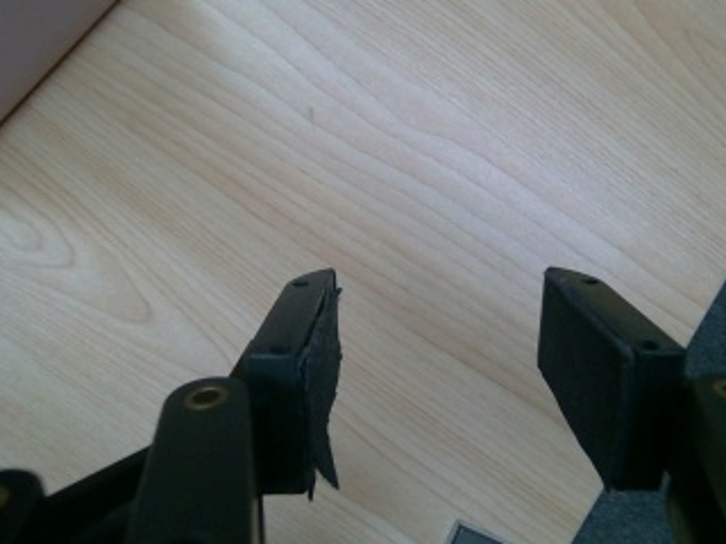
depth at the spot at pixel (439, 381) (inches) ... 7
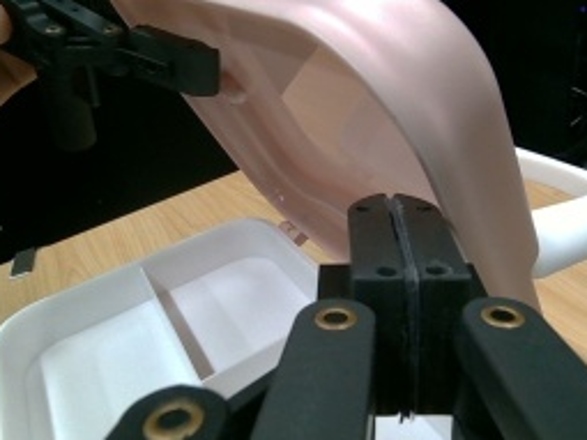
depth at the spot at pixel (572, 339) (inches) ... 14
